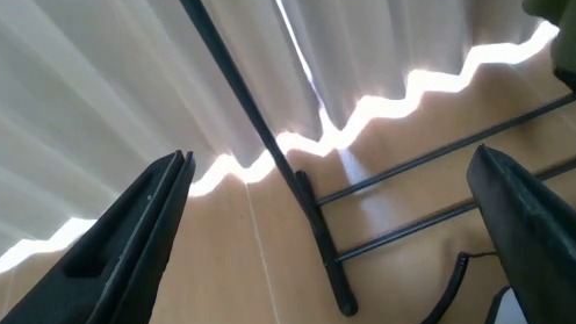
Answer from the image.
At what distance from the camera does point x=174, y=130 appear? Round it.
Somewhere near 91 centimetres.

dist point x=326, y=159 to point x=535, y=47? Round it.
Roughly 62 centimetres in a straight line.

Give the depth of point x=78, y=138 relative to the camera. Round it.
About 85 centimetres.

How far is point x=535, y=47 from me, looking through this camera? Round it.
I'd say 97 centimetres.

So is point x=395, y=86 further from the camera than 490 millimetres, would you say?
yes

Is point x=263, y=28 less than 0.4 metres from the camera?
no

